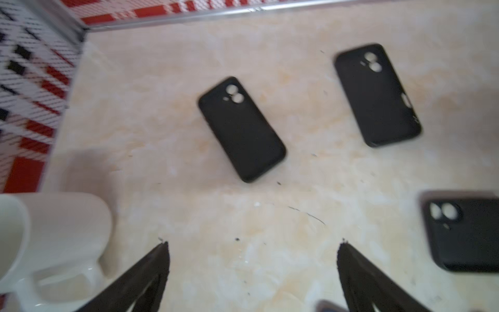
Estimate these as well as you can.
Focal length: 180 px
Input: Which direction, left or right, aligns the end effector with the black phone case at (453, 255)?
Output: Confirmed: right.
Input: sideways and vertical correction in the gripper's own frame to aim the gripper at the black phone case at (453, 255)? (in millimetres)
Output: Move 227 mm to the right and 96 mm down.
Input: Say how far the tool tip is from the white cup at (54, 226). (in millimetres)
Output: Approximately 210 mm.
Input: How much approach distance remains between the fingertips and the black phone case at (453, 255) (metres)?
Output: About 0.065 m along the axis.
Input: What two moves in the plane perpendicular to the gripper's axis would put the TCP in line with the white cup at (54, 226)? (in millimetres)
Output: The in-plane displacement from the gripper axis to the white cup at (54, 226) amounts to 194 mm to the left and 49 mm down.
